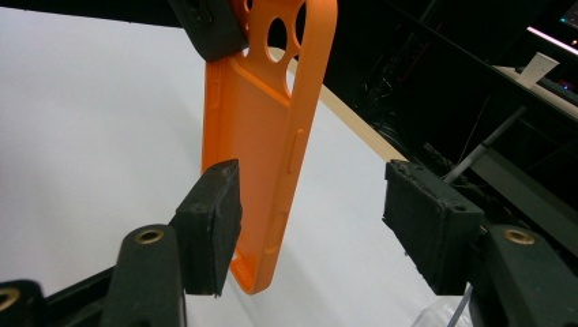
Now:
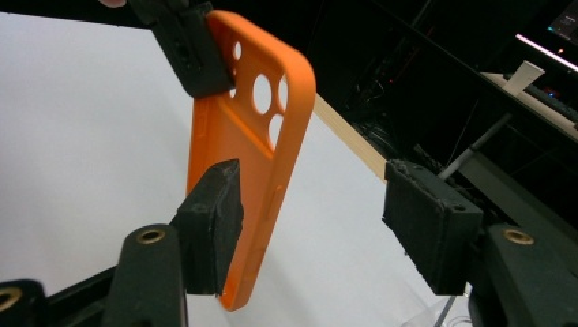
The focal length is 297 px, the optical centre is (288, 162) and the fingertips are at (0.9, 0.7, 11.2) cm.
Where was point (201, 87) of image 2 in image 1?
[212, 46]
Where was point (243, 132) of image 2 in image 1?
[257, 87]
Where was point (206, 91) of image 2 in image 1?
[218, 52]
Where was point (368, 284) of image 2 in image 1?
[385, 270]
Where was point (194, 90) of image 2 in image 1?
[205, 49]
